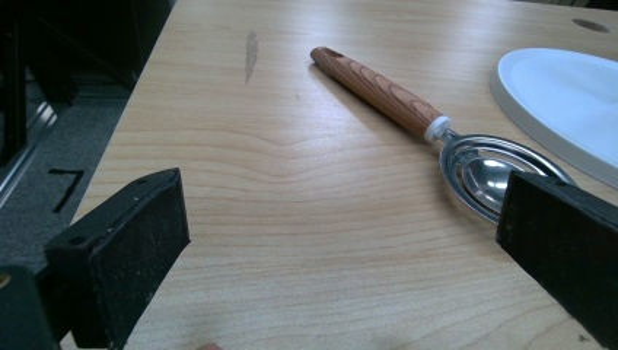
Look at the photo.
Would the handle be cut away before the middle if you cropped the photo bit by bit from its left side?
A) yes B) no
B
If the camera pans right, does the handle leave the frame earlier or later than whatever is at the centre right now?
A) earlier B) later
B
